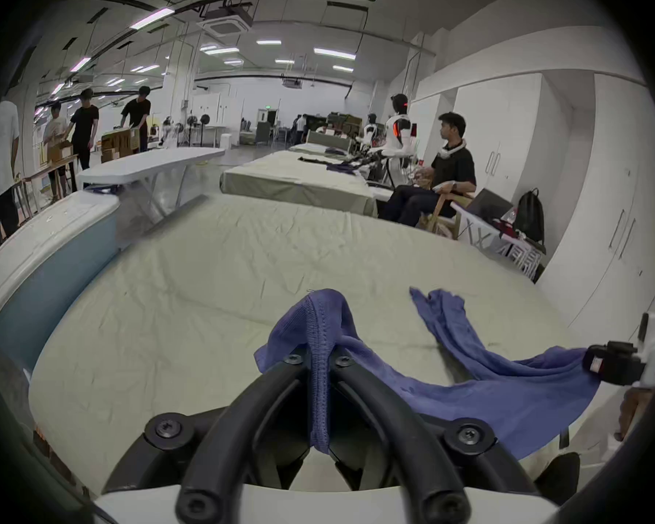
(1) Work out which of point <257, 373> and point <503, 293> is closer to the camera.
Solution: point <257, 373>
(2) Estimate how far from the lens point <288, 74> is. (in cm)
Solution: 539.2 cm
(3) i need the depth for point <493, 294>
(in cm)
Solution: 67.6 cm
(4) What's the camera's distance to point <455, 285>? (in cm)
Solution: 67.7 cm
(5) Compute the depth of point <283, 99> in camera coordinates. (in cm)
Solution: 585.9 cm
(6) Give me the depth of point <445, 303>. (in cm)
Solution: 53.0 cm
